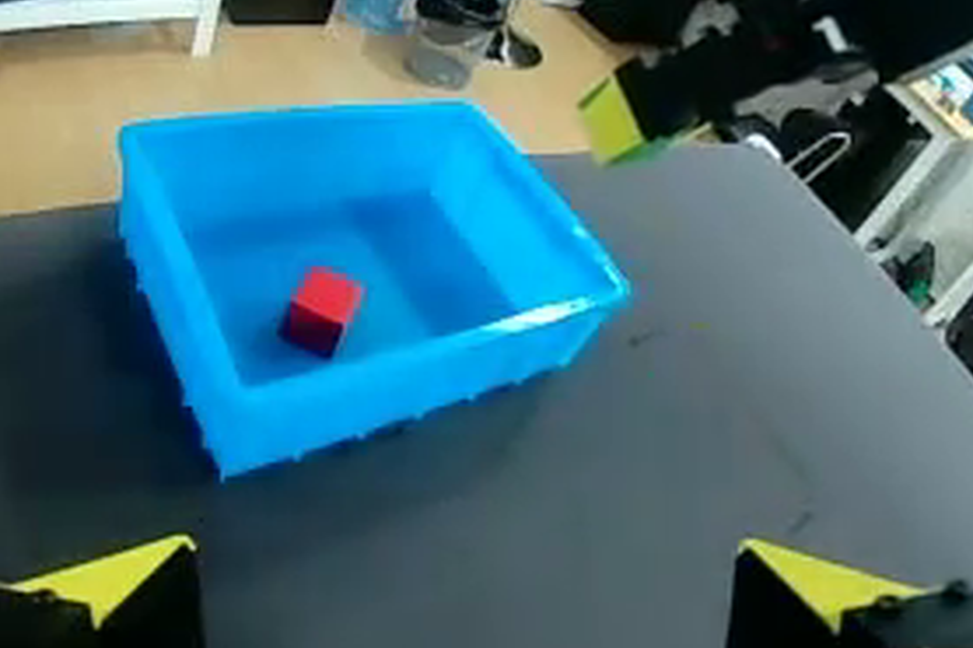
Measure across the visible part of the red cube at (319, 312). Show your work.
True size ≈ 4.2 cm
Endpoints: (301, 349), (338, 274)
Size in the image = √((338 - 301)² + (349 - 274)²) = 84 px
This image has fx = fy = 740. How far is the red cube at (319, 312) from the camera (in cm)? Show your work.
Distance = focal length × true size / size in the image = 740 × 4.2 / 84 = 37.0 cm
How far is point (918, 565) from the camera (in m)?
0.423
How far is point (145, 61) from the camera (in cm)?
166.1
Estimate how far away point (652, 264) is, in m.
0.545
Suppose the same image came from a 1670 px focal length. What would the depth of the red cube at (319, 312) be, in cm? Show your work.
Distance = focal length × true size / size in the image = 1670 × 4.2 / 84 = 83.5 cm
